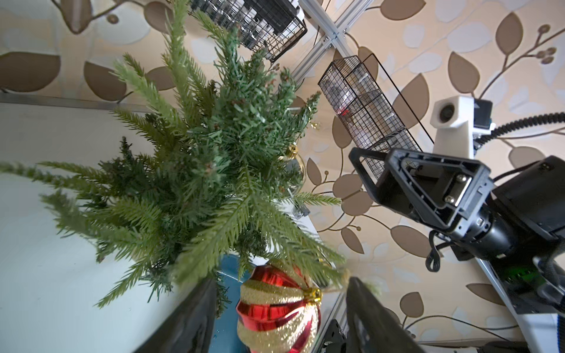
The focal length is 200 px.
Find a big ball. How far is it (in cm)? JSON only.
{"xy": [278, 309], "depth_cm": 14.7}
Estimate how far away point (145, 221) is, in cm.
17.2
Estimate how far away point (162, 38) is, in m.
0.412
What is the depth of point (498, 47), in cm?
47.9
